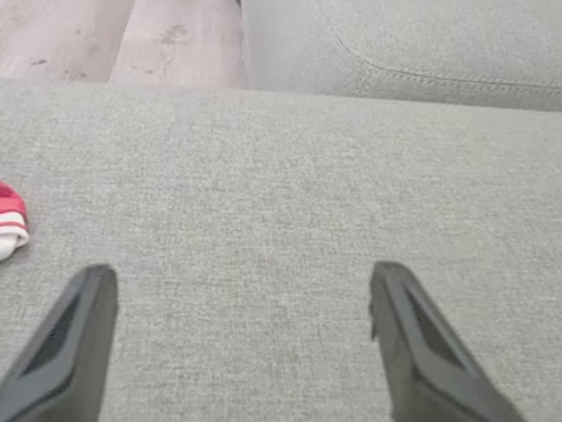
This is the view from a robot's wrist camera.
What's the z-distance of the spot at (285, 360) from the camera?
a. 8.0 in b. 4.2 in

a. 8.0 in

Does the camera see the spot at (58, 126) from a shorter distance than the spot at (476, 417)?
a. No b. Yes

a. No

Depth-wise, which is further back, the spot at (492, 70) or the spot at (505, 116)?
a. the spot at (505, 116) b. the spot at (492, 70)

b. the spot at (492, 70)

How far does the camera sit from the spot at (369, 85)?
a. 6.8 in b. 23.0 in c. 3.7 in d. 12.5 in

b. 23.0 in

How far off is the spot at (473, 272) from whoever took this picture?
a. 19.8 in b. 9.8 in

b. 9.8 in

